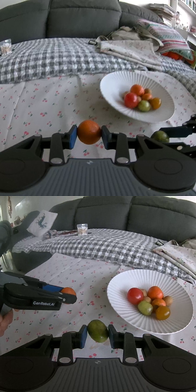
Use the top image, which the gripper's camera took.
What's the depth of the cherry-print tablecloth located at (x=30, y=105) in this frame? Answer in a sentence.
Seen from the camera, the cherry-print tablecloth located at (x=30, y=105) lies at a depth of 25.5cm.
Does the dark sofa located at (x=60, y=19) lie farther from the camera than the striped cushion located at (x=171, y=38)?
Yes.
what is distance between the surface at (x=60, y=63) and the cherry-print tablecloth located at (x=30, y=105)
Answer in a sentence.
In the real scene, the surface at (x=60, y=63) and the cherry-print tablecloth located at (x=30, y=105) are separated by 18.4cm, point to point.
Find the real distance, not the image one, between the striped cushion located at (x=171, y=38) and the green fruit located at (x=160, y=136). Answer in a sentence.
The distance of the striped cushion located at (x=171, y=38) from the green fruit located at (x=160, y=136) is about 72.1cm.
Find the difference in distance from the camera, the surface at (x=60, y=63) versus the green fruit located at (x=160, y=136). Answer in a sentence.
The distance from the camera to the surface at (x=60, y=63) exceeds that to the green fruit located at (x=160, y=136) by 22.3cm.
